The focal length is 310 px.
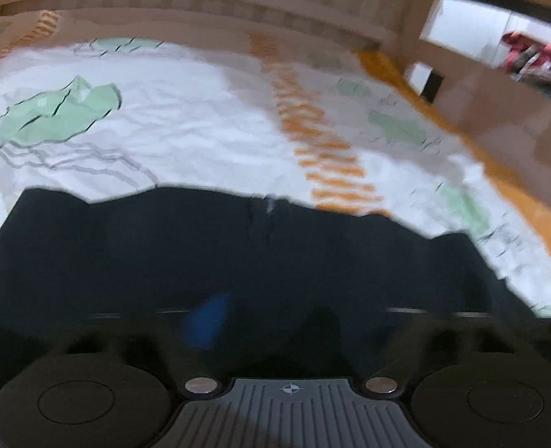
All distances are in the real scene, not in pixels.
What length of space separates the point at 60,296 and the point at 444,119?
92.3cm

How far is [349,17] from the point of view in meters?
0.992

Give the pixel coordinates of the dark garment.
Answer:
(252, 262)

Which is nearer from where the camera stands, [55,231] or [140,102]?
[55,231]

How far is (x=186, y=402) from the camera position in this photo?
56 millimetres

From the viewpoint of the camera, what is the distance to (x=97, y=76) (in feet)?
1.415

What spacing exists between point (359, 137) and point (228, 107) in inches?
8.53

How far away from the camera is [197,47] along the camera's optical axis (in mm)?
715

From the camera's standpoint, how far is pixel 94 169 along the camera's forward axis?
25.7 centimetres

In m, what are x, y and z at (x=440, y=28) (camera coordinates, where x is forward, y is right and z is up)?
(1.039, 0.740, 0.903)

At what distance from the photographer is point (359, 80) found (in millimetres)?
821

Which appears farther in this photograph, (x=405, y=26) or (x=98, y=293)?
(x=405, y=26)

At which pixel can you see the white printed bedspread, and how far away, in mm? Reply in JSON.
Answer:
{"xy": [179, 135], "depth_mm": 339}

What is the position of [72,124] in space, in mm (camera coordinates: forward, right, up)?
(310, -258, 125)

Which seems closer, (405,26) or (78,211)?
(78,211)

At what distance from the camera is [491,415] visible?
0.041m

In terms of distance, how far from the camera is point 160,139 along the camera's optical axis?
323 millimetres

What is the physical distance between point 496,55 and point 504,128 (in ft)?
3.239

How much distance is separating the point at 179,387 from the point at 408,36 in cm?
138.0
